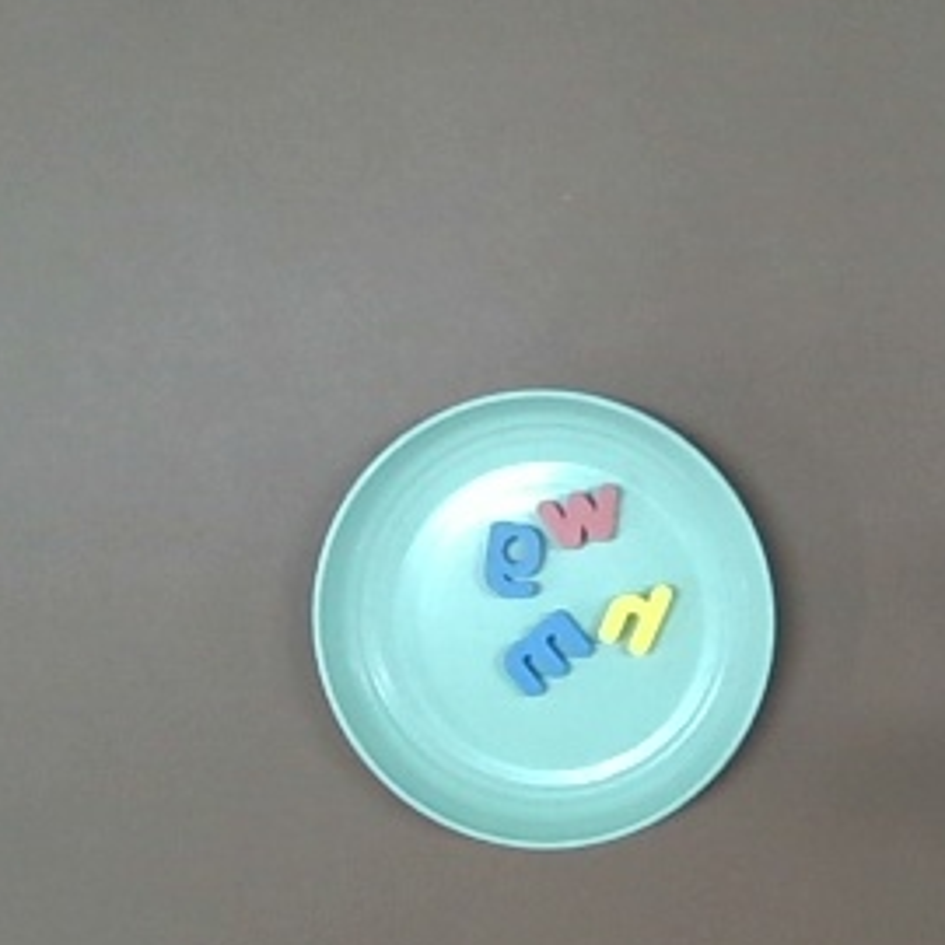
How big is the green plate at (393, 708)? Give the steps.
Real size ≈ 20.1 cm
Edge pixels: (313, 619), (775, 619)
Size in pixels = 775 − 313 = 462 px
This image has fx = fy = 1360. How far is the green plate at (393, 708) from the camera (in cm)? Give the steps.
Distance = focal length × real size / size in pixels = 1360 × 20.1 / 462 = 59.2 cm
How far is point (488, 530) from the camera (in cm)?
60.1
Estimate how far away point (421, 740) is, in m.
0.608
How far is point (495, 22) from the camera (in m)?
0.580
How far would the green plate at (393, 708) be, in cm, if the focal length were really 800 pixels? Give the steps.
Distance = focal length × real size / size in pixels = 800 × 20.1 / 462 = 34.8 cm
